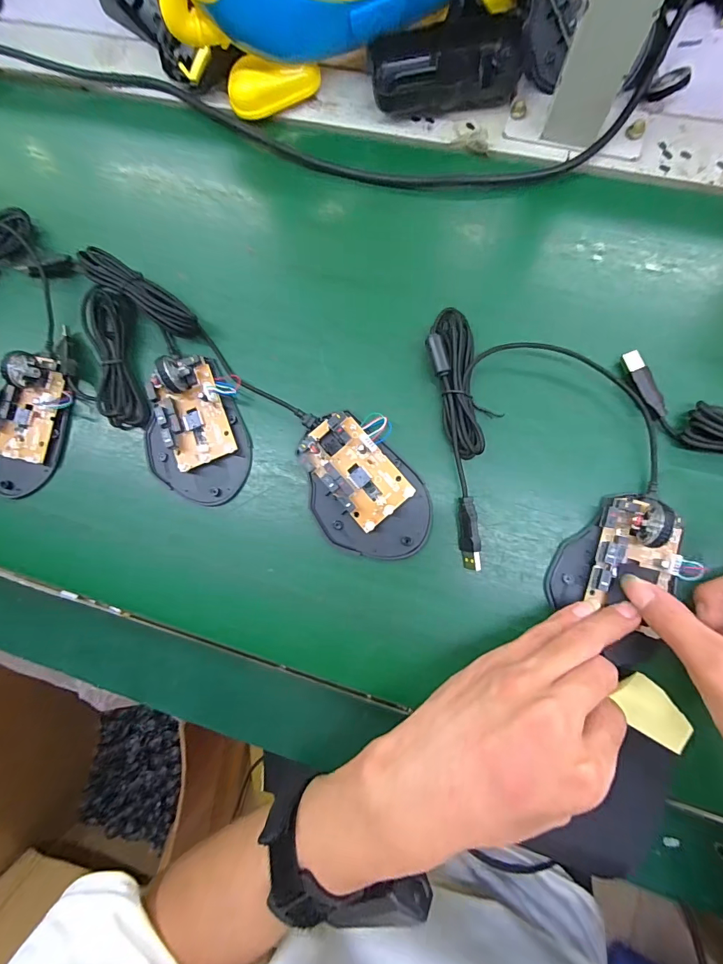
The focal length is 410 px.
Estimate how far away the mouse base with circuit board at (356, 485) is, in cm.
28.1
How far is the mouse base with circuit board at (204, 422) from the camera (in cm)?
29.0
